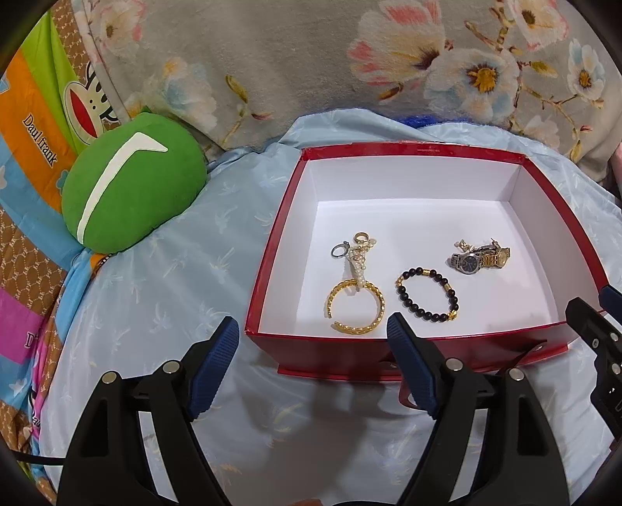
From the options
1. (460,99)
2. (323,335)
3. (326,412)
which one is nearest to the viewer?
(326,412)

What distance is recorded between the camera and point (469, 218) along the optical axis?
271mm

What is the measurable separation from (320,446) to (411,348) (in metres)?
0.142

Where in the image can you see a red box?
(272,249)

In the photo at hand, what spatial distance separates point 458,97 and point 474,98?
3.5cm

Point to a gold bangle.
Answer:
[356, 310]

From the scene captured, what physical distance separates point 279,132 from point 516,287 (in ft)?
1.622

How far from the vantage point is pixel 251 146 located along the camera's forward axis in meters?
0.494

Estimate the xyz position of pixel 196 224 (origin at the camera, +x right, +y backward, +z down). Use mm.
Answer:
(-191, -365, -47)

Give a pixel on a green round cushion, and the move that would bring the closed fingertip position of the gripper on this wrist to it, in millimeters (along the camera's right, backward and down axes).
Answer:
[132, 195], offset (-341, -226, -145)

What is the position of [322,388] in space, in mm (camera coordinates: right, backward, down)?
(10, -186, 118)

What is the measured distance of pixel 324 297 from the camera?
24.9 centimetres

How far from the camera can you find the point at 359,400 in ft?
0.567

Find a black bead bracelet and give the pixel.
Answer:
(427,294)

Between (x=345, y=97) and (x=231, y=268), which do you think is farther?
(x=345, y=97)

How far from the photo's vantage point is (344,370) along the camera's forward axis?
17.5 centimetres

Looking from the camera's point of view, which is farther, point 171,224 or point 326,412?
point 171,224

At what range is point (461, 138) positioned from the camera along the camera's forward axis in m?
0.335

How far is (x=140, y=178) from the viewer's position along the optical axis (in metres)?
0.363

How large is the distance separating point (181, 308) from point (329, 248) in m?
0.203

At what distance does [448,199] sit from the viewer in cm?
29.5
